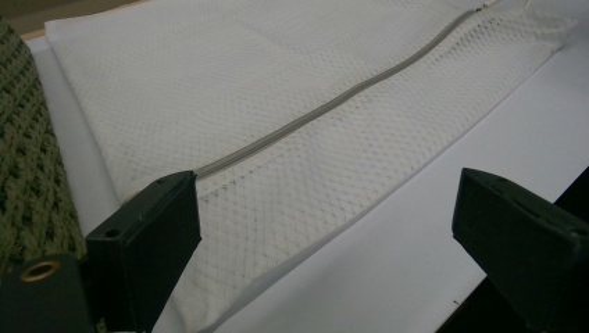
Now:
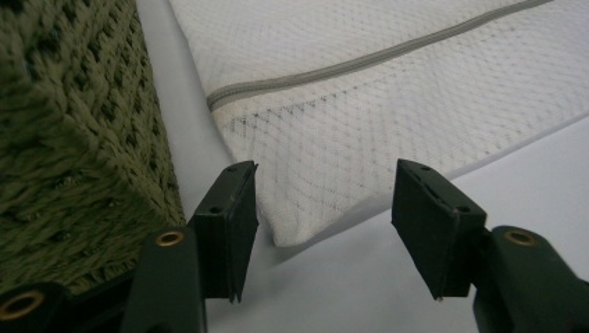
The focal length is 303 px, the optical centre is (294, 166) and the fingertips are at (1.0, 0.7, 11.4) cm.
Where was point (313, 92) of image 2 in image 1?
[215, 182]
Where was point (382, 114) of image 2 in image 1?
[273, 193]
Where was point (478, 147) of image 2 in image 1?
[346, 210]
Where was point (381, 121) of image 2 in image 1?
[272, 199]
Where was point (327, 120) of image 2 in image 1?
[228, 206]
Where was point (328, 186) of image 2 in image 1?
[230, 267]
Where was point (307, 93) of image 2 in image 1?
[210, 185]
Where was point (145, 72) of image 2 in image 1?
[59, 192]
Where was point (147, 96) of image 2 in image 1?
[62, 217]
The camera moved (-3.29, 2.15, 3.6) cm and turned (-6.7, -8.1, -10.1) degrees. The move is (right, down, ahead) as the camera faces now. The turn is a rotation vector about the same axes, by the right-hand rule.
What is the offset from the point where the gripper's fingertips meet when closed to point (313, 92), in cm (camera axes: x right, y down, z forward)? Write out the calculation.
Match in image 1: (215, 182)
Lens distortion: small
With the camera's turn undone = (215, 182) rotated by (6.7, 8.1, 10.1) degrees = (261, 137)
Disparity in x = 261 - 313 = -52 px
Pixels from centre = 261 - 294 = -33 px
Depth = (focal length * move right - pixels from centre * move ahead) / disparity = (303 * (-3.29) - (-33) * 3.6) / (-52) = (-996.87 - (-118.8)) / (-52) = -878.07 / (-52) = 16.9 cm
Right of the camera = (x - centre x) * depth / focal length = (313 - 294) * 16.9 / 303 = 1.1 cm
Down from the camera = (y - centre y) * depth / focal length = (92 - 166) * 16.9 / 303 = -4.1 cm
Offset = (right, down, depth) - fingertips = (1.1, -4.1, 16.9) - (1.0, 0.7, 11.4) = (0.1, -4.8, 5.5) cm
If I closed now, would that point be between the fingertips? no
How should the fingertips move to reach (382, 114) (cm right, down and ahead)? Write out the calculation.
Match in image 1: (273, 193)
Lens distortion: small
With the camera's turn undone = (273, 193) rotated by (6.7, 8.1, 10.1) degrees = (314, 157)
Disparity in x = 314 - 382 = -68 px
Pixels from centre = 314 - 294 = 20 px
Depth = (focal length * move right - pixels from centre * move ahead) / disparity = (303 * (-3.29) - 20 * 3.6) / (-68) = (-996.87 - 72) / (-68) = -1068.87 / (-68) = 15.7 cm
Right of the camera = (x - centre x) * depth / focal length = (382 - 294) * 15.7 / 303 = 4.6 cm
Down from the camera = (y - centre y) * depth / focal length = (114 - 166) * 15.7 / 303 = -2.7 cm
Offset = (right, down, depth) - fingertips = (4.6, -2.7, 15.7) - (1.0, 0.7, 11.4) = (3.6, -3.4, 4.3) cm
If I closed now, would that point be between the fingertips? no
